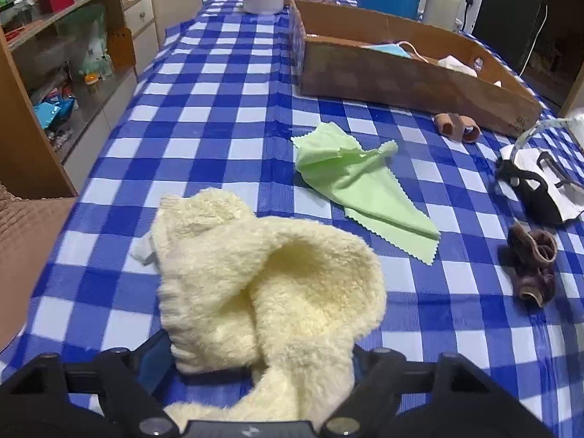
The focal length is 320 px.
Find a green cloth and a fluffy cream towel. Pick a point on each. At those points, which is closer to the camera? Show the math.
Green cloth: pixel (362, 187), depth ≈ 22.9 cm
Fluffy cream towel: pixel (272, 285), depth ≈ 12.2 cm
Depths: 12.2 < 22.9
Closer: fluffy cream towel
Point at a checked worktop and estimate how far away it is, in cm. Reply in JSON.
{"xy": [216, 127], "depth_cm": 27.8}
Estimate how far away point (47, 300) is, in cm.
18.6
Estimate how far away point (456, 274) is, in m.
0.197
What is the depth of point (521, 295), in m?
0.177
